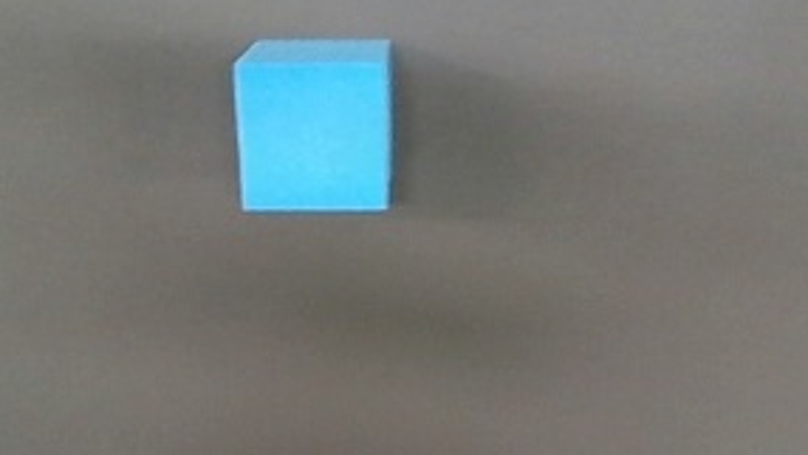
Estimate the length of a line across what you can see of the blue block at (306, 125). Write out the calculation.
Real size ≈ 6.1 cm
Edge pixels: (238, 125), (391, 125)
Apparent size = 391 − 238 = 153 px
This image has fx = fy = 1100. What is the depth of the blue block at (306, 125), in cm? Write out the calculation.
Depth = focal length × real size ÷ apparent size = 1100 × 6.1 ÷ 153 = 43.9 cm
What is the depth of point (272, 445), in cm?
55.4
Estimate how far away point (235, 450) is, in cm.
55.6
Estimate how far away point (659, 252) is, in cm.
51.7
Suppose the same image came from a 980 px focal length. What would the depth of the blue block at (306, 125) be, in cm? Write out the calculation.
Depth = focal length × real size ÷ apparent size = 980 × 6.1 ÷ 153 = 39.1 cm
